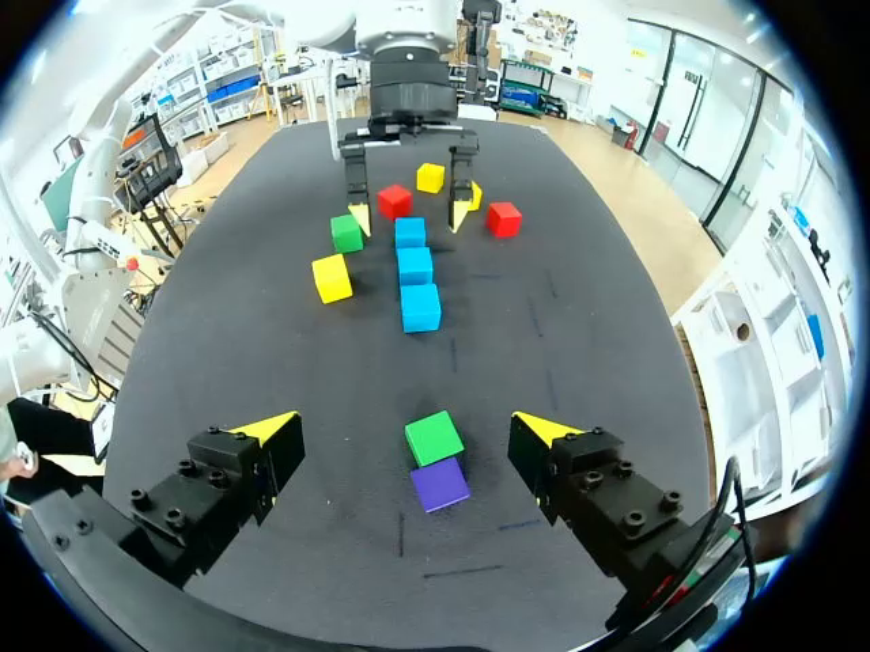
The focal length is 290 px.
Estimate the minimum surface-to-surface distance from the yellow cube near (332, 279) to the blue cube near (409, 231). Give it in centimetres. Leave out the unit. 5.5
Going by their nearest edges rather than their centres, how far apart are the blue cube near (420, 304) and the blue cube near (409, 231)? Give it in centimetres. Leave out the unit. 5.9
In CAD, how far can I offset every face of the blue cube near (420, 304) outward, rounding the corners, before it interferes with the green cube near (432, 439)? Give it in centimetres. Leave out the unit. 7.9
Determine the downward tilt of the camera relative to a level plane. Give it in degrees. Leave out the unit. 59
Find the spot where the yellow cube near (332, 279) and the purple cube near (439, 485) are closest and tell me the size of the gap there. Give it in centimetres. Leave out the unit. 16.6
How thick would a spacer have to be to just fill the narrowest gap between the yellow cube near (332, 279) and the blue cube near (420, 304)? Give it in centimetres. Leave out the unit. 4.9
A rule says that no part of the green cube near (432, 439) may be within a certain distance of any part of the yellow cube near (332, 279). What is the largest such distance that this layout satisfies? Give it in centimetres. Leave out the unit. 13.6
